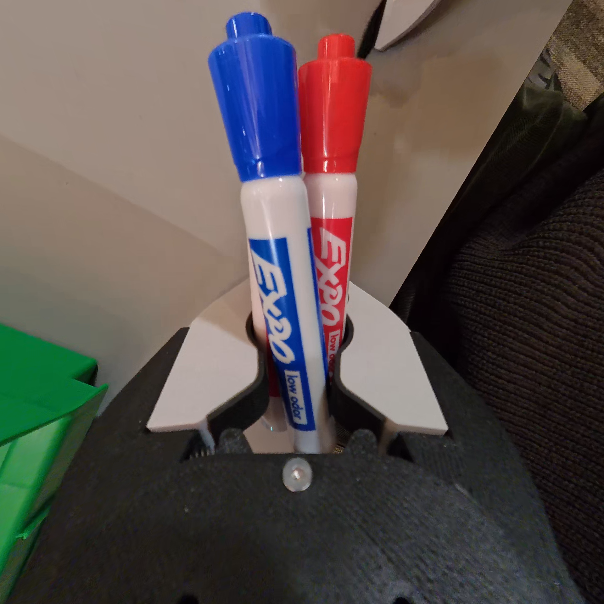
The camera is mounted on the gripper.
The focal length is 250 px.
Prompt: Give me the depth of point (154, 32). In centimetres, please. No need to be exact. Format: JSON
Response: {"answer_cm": 12}

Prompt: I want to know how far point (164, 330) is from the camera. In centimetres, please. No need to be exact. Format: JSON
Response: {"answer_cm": 15}

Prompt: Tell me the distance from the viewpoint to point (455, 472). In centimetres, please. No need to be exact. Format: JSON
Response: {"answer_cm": 5}

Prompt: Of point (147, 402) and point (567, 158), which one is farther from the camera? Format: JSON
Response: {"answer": "point (567, 158)"}

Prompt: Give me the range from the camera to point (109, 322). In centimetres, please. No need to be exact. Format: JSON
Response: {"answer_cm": 14}

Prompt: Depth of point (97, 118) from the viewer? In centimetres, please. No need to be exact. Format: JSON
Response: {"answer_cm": 13}

